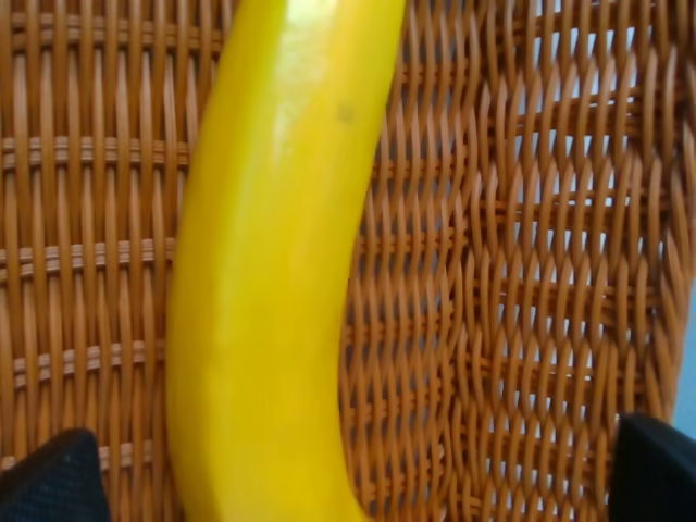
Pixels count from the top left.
banana in frame: Yes
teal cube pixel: Can't see any teal cube
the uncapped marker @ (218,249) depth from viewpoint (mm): Not found
